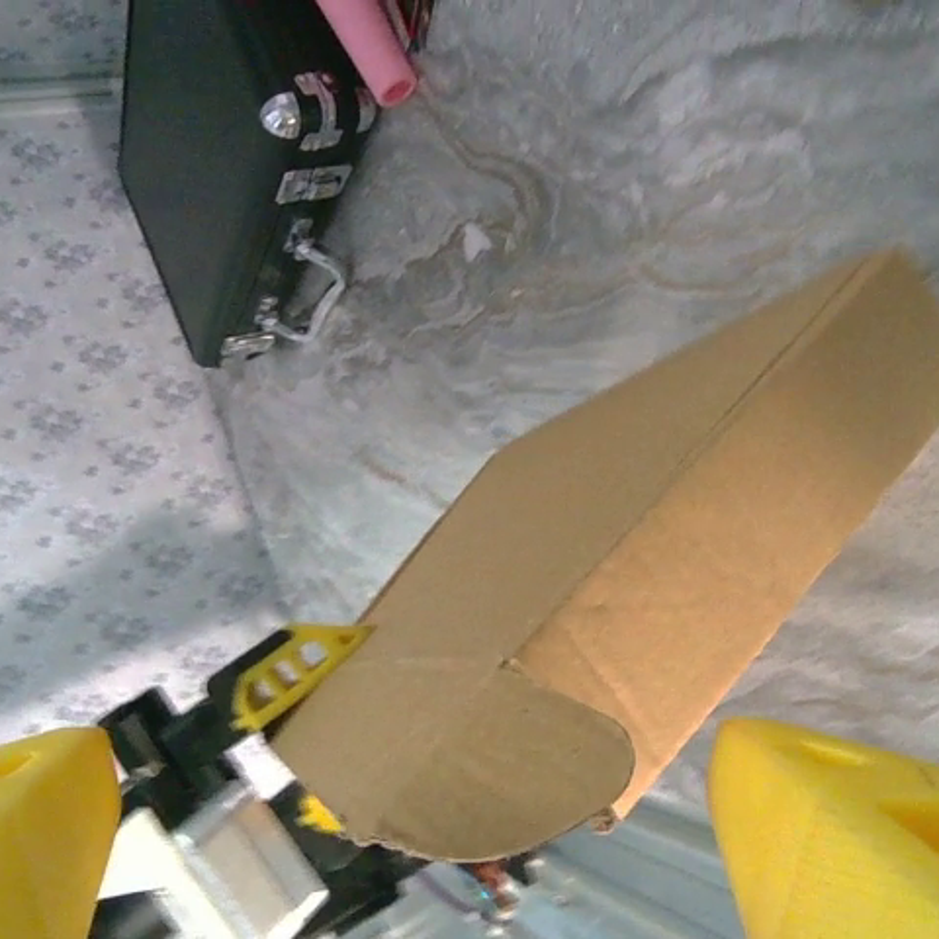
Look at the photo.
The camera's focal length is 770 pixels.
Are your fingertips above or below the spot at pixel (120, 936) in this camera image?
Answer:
above
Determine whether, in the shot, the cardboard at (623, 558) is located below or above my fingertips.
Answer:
above
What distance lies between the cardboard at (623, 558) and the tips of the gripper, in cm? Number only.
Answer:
6.3
